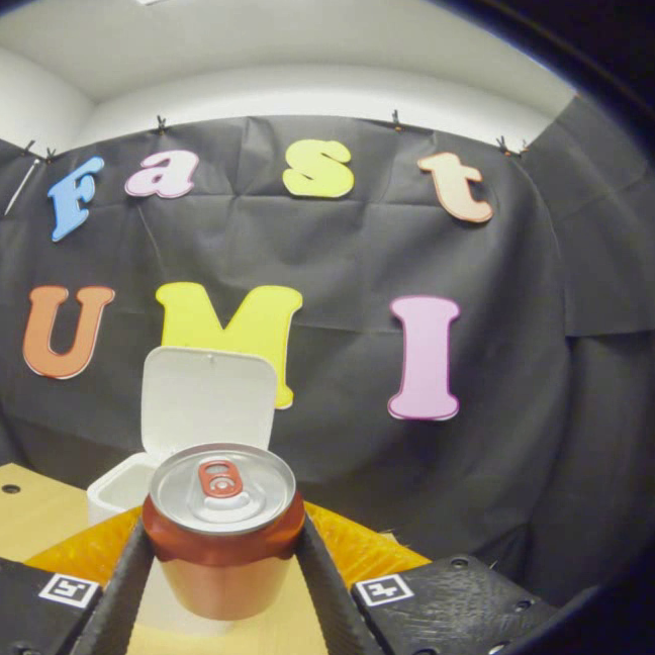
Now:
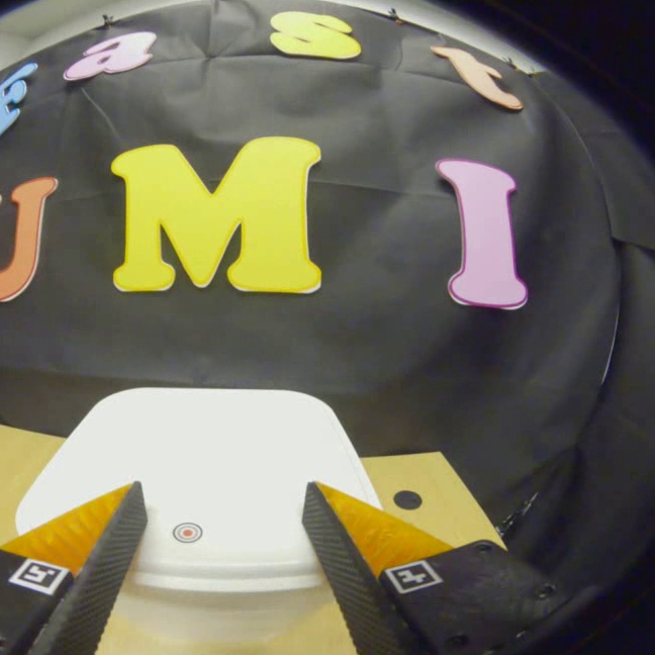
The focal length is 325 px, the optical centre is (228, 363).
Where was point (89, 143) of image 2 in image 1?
[140, 264]
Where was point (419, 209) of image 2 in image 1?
[372, 345]
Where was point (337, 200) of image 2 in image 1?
[311, 339]
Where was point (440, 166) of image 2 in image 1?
[393, 305]
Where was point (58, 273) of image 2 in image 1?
[105, 368]
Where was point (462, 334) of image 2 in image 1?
[401, 440]
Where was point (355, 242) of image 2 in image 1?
[320, 371]
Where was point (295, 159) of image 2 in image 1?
[283, 307]
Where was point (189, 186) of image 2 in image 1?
[208, 321]
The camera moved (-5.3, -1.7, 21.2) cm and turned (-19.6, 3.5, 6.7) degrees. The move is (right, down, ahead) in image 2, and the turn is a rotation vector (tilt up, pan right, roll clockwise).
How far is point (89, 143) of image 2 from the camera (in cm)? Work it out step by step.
Match in image 1: (140, 264)
Lens distortion: too large to triangulate
Depth ≈ 44.3 cm
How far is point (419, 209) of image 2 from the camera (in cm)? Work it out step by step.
Match in image 1: (372, 345)
Lens distortion: too large to triangulate
Depth ≈ 39.5 cm
